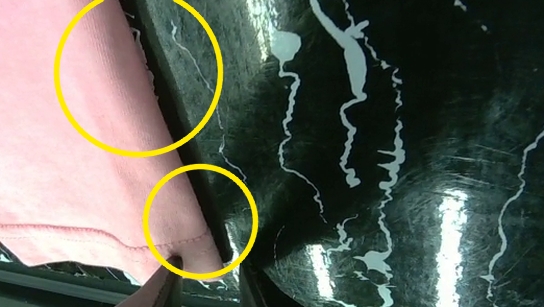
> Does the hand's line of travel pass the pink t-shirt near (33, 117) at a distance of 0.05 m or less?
no
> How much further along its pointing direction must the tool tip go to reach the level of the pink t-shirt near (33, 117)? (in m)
0.029
